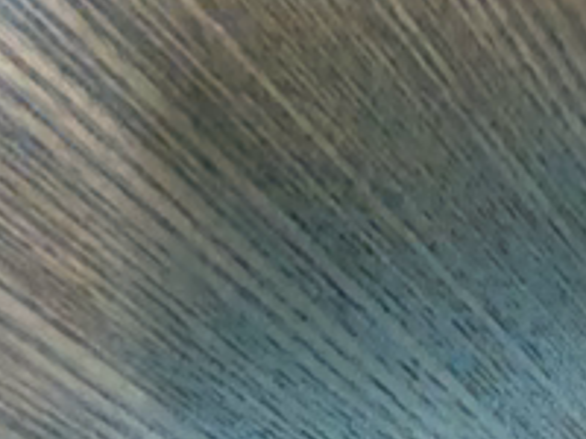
(1) What's the camera's distance to pixel (461, 168) in cm? Just the number.
Solution: 10.7
(2) Determine whether pixel (186, 264) is positioned at a distance of less than 27 centimetres from the camera. Write 1 for yes and 0 for no.
Solution: 1
(3) Depth to pixel (514, 305), please. (in cm) Just the number.
Solution: 11.6
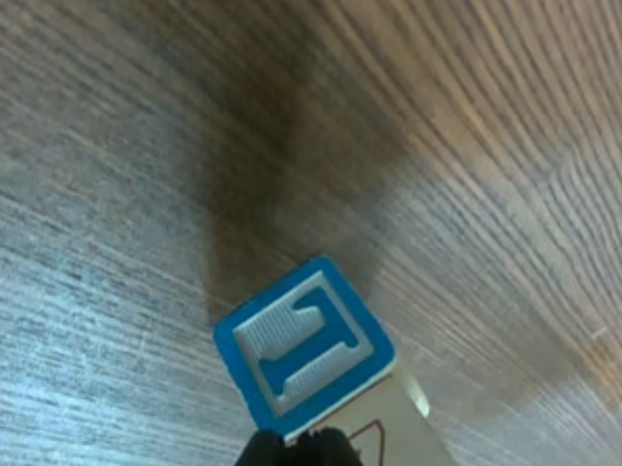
(4) What's the camera's distance to pixel (500, 38) in cm? Just the number.
Solution: 12.7
(5) Determine whether pixel (67, 464) is positioned at a distance of less than 10 centimetres from the camera. Write 1 for yes and 0 for no.
Solution: 0
(6) Depth to pixel (53, 367), please. (in cm) Just the number.
Solution: 12.8
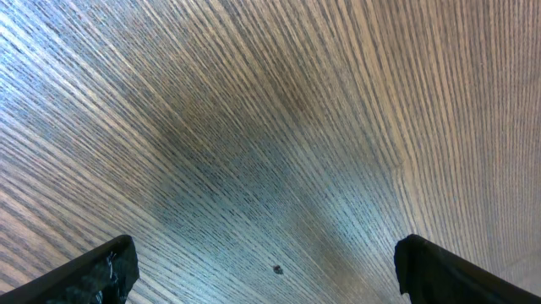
(7) What's the camera's distance to pixel (352, 170) in cm? Just the number.
Solution: 12.6
(8) Determine whether pixel (407, 212) is positioned at a distance of less than 30 centimetres from the camera. Write 1 for yes and 0 for no.
Solution: 1
(9) Depth to pixel (419, 149), please. (in cm) Just the number.
Solution: 13.2
